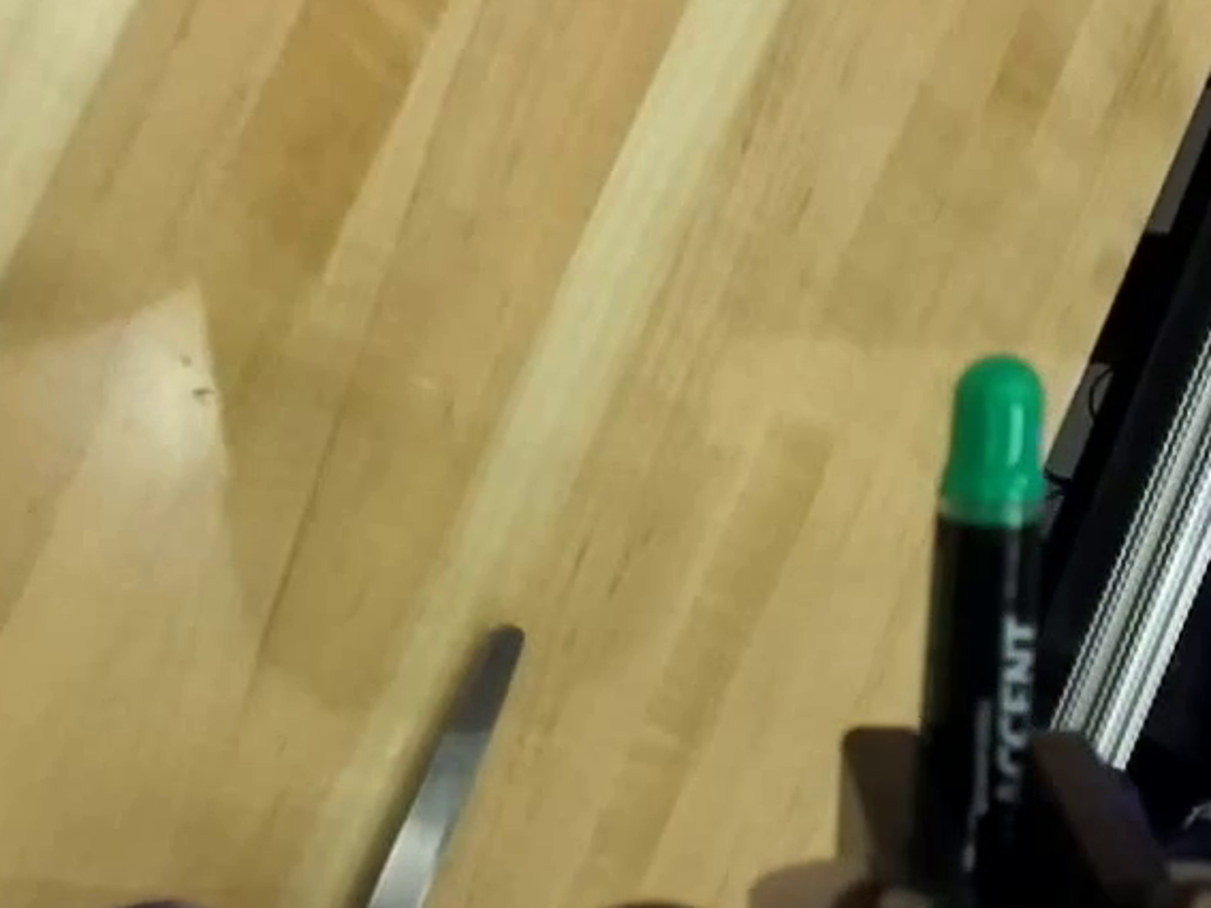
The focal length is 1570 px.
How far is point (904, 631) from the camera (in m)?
0.460
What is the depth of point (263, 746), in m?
0.317
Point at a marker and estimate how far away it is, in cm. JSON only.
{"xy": [994, 477], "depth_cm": 14.4}
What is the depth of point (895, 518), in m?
0.444
